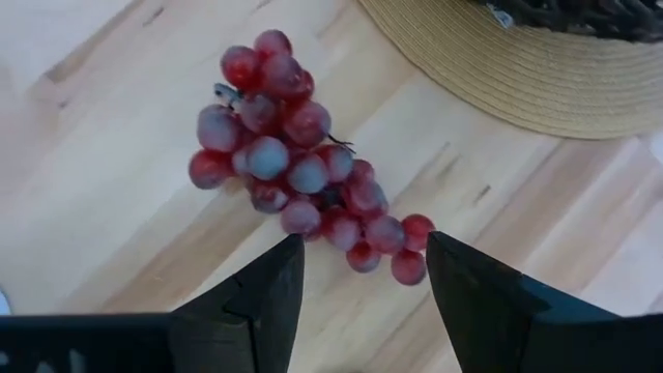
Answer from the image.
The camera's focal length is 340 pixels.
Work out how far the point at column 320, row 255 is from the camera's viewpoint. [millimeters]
About 188mm from the camera.
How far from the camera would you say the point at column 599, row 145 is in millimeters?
Its depth is about 216mm.
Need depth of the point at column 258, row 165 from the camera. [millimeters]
Approximately 139mm.
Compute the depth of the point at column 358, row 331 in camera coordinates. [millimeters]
It's roughly 190mm from the lens.
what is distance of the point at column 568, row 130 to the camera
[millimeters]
The point at column 568, row 130 sits about 211mm away.
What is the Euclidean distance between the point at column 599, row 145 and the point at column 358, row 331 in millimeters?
That's roughly 194mm.
